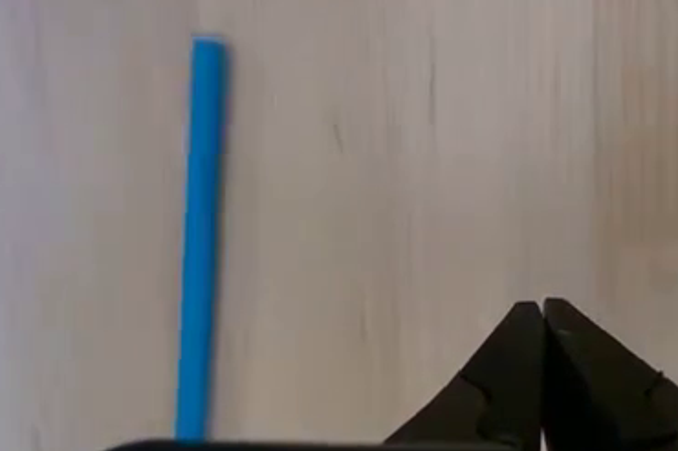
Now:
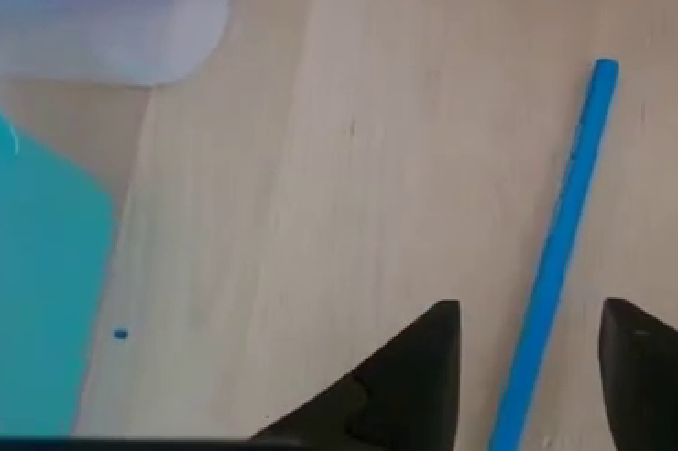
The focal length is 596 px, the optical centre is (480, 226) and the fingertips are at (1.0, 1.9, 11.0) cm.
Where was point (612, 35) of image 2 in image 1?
[215, 2]
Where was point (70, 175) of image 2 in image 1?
out of view
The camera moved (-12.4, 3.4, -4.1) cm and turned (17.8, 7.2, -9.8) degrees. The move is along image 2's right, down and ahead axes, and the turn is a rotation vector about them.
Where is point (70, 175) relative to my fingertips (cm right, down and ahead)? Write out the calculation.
In image 1: out of view, so can't triangulate
Depth: about 16.2 cm
Right of the camera: about -11.3 cm
Down from the camera: about -1.4 cm
Offset = (right, down, depth) - fingertips = (-11.3, -1.4, 16.2) - (1.0, 1.9, 11.0) = (-12.3, -3.3, 5.2) cm
Between the fingers? no
